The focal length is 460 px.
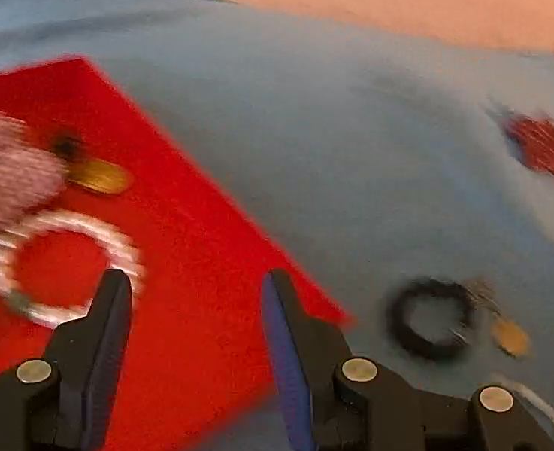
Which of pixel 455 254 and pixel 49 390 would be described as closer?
pixel 49 390

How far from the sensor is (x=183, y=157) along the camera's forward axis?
0.231 meters

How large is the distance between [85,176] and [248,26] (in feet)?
0.961

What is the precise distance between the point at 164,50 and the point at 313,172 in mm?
179

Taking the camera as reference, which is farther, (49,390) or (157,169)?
(157,169)

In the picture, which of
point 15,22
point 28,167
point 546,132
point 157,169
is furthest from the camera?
point 546,132

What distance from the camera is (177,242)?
235mm

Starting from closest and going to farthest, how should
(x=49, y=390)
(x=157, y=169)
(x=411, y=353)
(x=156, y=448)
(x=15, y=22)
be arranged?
(x=49, y=390)
(x=156, y=448)
(x=411, y=353)
(x=157, y=169)
(x=15, y=22)

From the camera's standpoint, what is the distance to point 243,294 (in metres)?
0.226

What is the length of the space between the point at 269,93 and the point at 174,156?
0.154 metres

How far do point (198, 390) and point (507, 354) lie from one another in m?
0.179

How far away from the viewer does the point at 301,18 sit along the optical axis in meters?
0.515

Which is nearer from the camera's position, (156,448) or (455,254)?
(156,448)

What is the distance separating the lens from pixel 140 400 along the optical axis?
175 millimetres

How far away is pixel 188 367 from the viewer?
19.2 centimetres

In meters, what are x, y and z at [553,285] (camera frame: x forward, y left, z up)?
(0.293, -0.204, -0.050)

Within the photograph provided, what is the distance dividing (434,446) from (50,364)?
7.2 centimetres

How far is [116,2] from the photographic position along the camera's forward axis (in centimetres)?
41.2

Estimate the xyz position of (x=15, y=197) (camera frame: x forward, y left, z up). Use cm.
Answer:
(19.1, 12.2, 1.1)

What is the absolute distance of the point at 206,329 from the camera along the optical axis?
20.8cm

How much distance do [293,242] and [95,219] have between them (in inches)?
4.31

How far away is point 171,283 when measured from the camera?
8.60 inches

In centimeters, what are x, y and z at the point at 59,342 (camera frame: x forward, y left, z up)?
(8.4, 4.3, -2.5)
